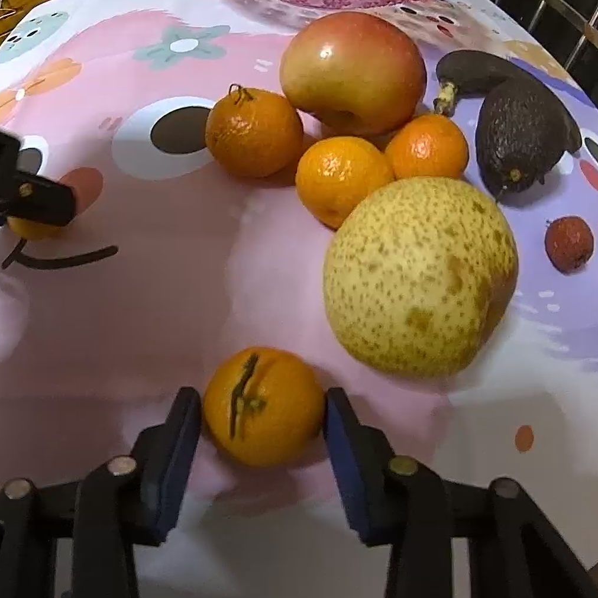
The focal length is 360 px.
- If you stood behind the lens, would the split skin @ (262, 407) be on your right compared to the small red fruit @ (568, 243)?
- No.
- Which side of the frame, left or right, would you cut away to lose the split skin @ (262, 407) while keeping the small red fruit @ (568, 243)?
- Left.
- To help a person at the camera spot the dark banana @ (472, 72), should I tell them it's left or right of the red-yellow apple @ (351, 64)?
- Right.
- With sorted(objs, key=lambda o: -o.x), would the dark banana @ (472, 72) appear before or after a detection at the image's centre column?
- Before.
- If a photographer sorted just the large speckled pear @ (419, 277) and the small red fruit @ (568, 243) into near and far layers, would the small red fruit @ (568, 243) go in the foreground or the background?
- The background.
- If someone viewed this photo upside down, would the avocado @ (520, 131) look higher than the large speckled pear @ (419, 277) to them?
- No.
